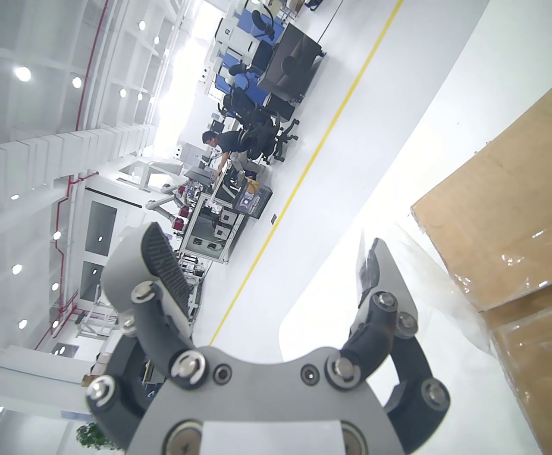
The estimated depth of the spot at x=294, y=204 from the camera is 2.25 metres.
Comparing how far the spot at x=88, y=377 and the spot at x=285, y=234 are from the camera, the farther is the spot at x=88, y=377.
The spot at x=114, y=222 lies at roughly 7.57 metres from the camera.
